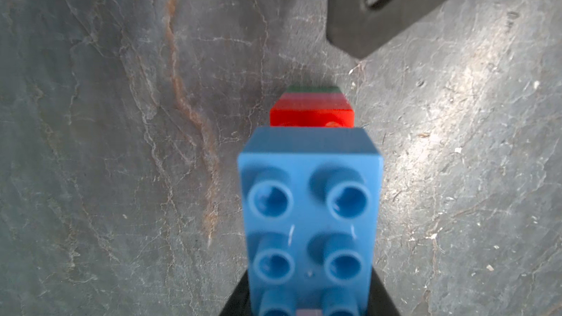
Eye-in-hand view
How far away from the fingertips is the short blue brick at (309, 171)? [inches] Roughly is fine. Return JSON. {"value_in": 2}
